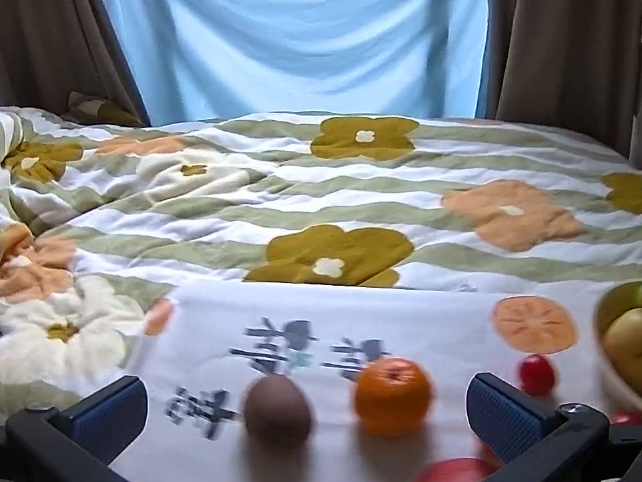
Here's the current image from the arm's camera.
- the orange at (394, 392) est. width: 5.4 cm.
- sensor-to-orange at (394, 392) distance: 32.5 cm.
